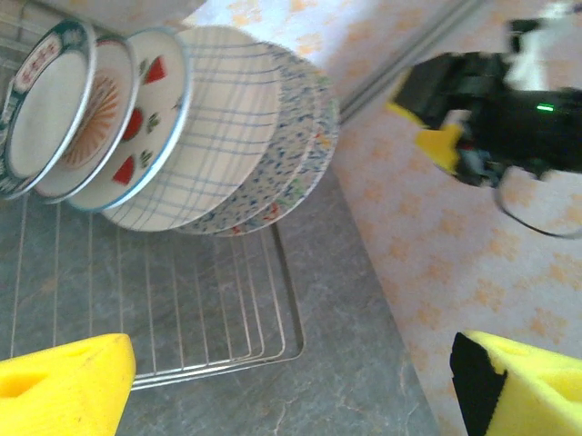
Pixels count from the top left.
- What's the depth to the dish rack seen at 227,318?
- Around 0.469 m.
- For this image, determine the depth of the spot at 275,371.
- Depth: 0.478 m.
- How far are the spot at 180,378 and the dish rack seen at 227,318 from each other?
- About 0.096 m, straight-line.
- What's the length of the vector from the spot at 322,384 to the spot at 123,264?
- Best guess: 0.321 m.
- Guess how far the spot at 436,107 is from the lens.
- That's 0.277 m.
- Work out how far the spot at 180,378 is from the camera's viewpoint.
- 0.397 m.
